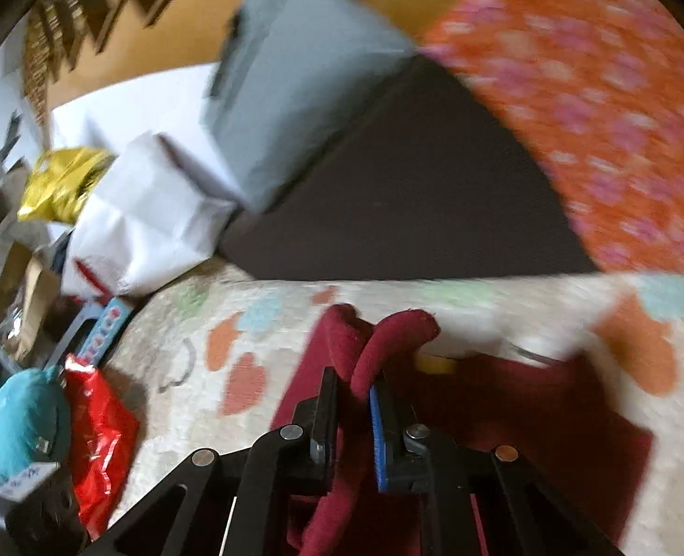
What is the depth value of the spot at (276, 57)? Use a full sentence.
From the viewpoint of this photo, the spot at (276, 57) is 270 mm away.
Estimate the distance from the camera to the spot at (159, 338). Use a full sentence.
The spot at (159, 338) has a depth from the camera of 498 mm.
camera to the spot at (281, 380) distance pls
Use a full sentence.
The photo places the spot at (281, 380) at a depth of 333 mm.
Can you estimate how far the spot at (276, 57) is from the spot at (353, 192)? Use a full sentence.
The segment joining the spot at (353, 192) and the spot at (276, 57) has a length of 204 mm.
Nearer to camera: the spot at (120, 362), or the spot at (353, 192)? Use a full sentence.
Weighing the spot at (120, 362) against the spot at (353, 192) for camera distance, the nearer is the spot at (353, 192).
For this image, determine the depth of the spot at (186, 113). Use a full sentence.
The camera is separated from the spot at (186, 113) by 500 mm.
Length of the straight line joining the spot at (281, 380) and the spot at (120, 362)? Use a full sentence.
The Euclidean distance from the spot at (281, 380) to the spot at (120, 362) measures 397 mm.
